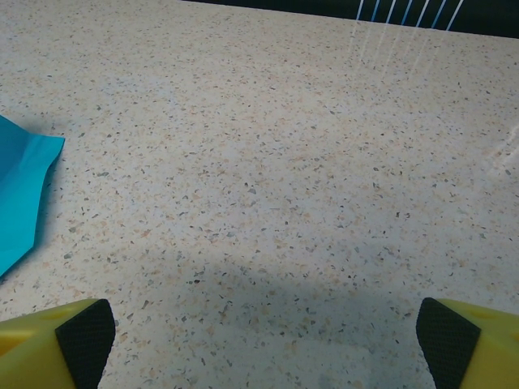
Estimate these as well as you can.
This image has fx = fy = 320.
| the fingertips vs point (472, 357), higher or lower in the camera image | higher |
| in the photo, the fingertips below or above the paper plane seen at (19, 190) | below |
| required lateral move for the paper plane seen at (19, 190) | left |
